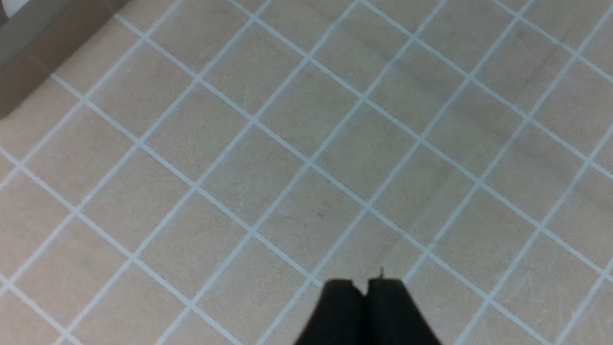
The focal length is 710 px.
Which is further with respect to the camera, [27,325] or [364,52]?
[364,52]

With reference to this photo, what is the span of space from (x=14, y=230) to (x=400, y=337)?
31.5 cm

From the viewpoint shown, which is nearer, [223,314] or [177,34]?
[223,314]

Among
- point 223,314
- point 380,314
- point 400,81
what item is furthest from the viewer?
point 400,81

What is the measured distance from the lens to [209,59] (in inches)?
15.25

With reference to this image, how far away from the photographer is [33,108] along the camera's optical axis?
0.382 metres

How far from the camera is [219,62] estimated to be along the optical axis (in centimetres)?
38.7

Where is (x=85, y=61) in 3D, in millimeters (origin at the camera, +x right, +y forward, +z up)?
(-118, 388, 60)

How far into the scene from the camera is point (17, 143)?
1.237 ft

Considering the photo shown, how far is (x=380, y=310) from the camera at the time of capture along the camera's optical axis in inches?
4.01

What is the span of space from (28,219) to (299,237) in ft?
0.446

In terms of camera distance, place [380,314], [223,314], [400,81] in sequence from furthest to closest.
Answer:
[400,81] > [223,314] > [380,314]

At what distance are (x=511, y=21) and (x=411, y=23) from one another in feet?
0.185

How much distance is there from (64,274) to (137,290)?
0.037 m

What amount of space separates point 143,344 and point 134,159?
0.094 metres

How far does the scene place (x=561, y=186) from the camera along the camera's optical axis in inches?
14.47

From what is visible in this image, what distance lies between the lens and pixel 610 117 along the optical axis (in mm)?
377

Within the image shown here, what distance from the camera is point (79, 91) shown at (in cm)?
38.4

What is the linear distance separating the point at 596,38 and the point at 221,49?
0.686ft

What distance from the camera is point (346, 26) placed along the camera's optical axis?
1.285 feet

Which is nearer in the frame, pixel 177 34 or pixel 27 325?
pixel 27 325

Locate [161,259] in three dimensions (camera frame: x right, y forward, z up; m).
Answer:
(-0.073, 0.361, -0.044)

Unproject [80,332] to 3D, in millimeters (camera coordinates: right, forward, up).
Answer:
(-109, 354, -77)
